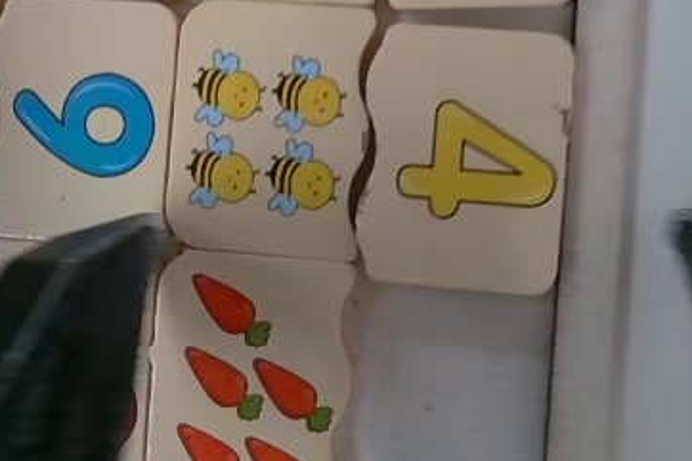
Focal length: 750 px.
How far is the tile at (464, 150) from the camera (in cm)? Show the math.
True size ≈ 3.5 cm
Opposite edges: (455, 287), (473, 29)
Size in pixels = √((473 - 455)² + (287 - 29)²) = 259 px
Depth = focal length × true size / size in pixels = 750 × 3.5 / 259 = 10.1 cm
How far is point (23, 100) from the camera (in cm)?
10.7
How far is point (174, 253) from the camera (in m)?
0.107
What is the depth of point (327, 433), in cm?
10.5
